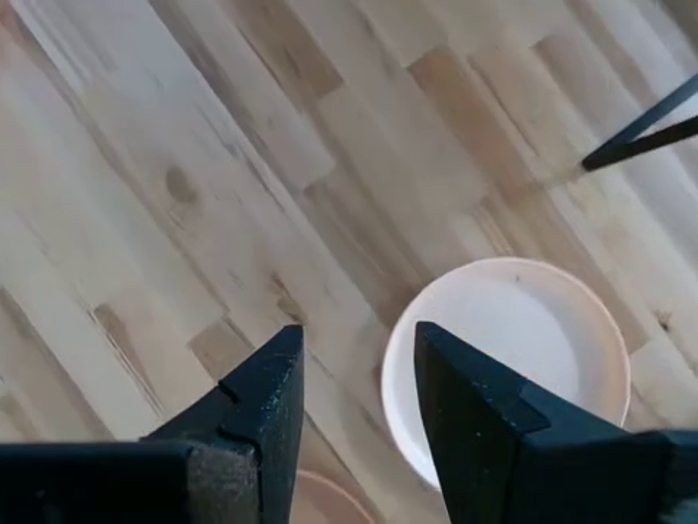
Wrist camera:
- How far is the point at column 146, row 313 from where the picture was taken (cm)? Answer in JSON.
- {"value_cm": 35.6}
- At what distance from the camera does the cream-peach plate at column 531, row 323 appear (cm)? Answer in JSON.
- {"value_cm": 38.1}
- Estimate how far from the lens the point at column 476, row 303 is. (in cm) Answer in JSON.
- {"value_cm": 37.7}
